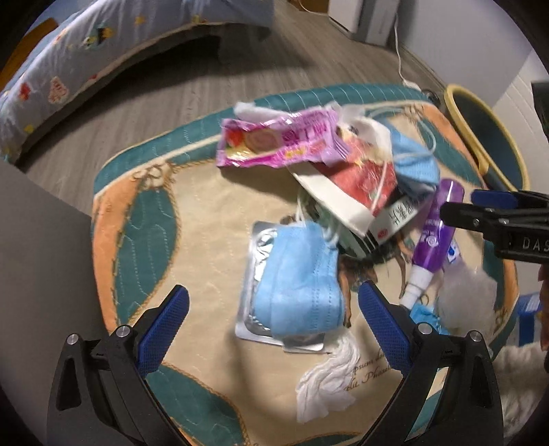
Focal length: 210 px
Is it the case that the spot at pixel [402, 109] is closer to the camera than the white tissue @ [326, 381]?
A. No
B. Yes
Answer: A
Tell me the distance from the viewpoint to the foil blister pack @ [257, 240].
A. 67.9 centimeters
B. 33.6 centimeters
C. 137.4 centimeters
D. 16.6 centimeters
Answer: D
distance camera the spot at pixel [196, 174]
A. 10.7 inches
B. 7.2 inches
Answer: B
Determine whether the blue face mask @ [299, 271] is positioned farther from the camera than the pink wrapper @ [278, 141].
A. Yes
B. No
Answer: B
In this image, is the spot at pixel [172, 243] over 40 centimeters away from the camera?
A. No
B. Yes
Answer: A
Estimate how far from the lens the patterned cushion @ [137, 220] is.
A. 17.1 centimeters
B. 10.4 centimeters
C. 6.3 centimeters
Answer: A
